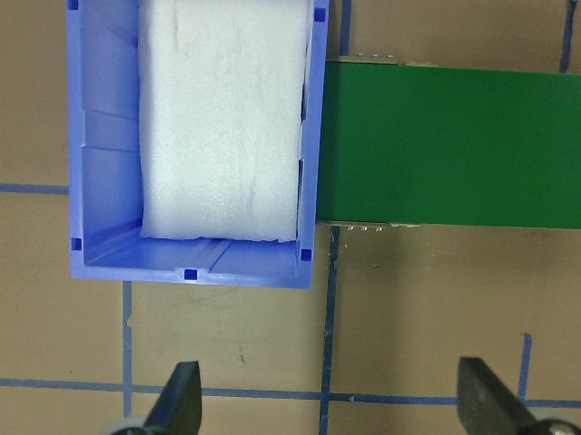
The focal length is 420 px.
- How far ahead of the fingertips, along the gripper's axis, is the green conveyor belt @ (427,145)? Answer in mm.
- 256 mm.
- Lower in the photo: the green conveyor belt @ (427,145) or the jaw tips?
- The jaw tips are lower in the photo.
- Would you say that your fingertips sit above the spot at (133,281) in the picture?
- No.
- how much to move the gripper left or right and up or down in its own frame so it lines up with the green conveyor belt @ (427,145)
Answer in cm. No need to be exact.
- It's 11 cm to the right and 10 cm up in the gripper's frame.
